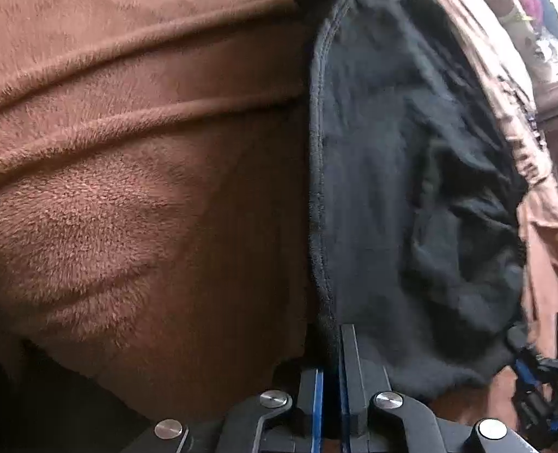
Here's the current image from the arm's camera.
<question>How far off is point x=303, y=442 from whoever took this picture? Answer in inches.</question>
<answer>2.5 in.</answer>
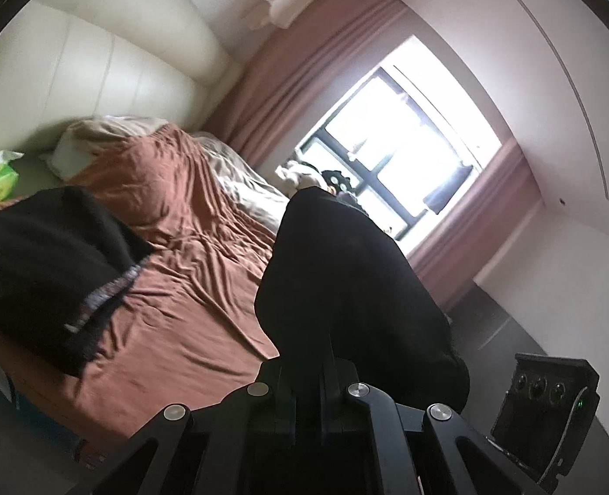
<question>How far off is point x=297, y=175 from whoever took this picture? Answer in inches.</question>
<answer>74.6 in.</answer>
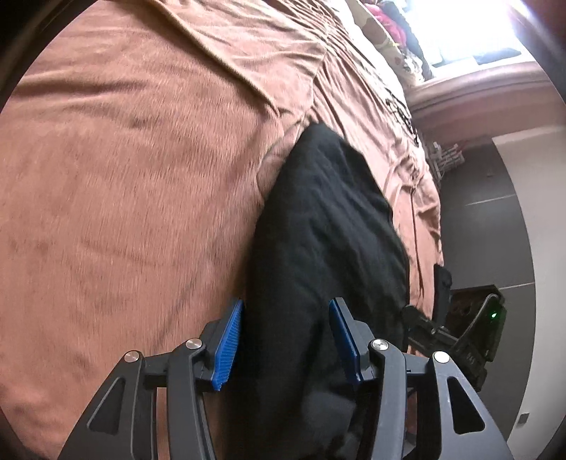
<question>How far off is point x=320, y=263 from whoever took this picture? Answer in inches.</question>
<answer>5.0 in.</answer>
